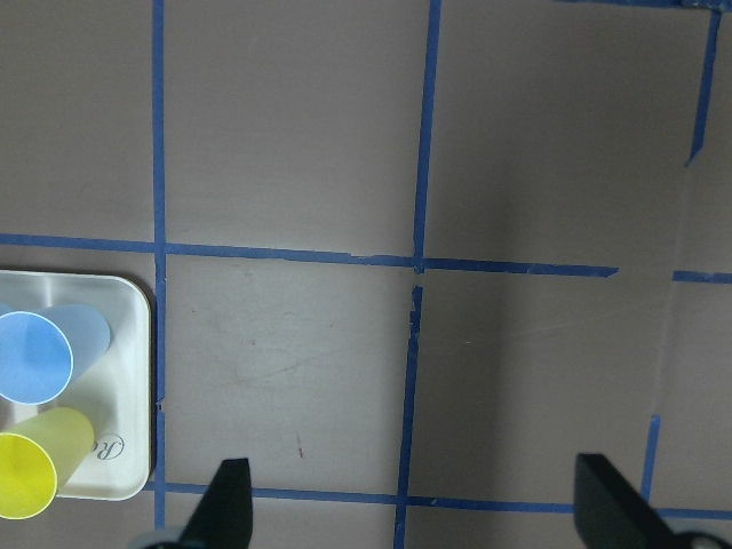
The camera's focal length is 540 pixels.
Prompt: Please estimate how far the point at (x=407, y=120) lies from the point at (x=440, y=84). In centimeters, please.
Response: It comes to 4.1 cm.

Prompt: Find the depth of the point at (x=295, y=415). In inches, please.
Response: The depth is 20.3 in.

